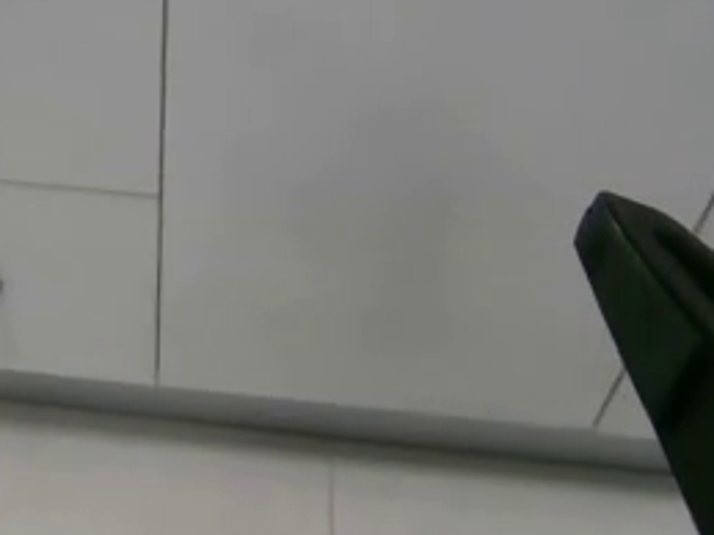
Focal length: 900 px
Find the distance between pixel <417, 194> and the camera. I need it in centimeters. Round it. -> It's 67 centimeters away.
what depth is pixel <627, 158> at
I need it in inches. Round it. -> The depth is 26 inches.
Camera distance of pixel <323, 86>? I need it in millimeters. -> Maybe 614 millimeters.
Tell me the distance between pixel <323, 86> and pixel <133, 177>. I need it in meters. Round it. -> Approximately 0.15 meters.
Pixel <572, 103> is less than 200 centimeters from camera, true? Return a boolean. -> true
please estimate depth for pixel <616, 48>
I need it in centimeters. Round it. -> I'd say 61 centimeters.
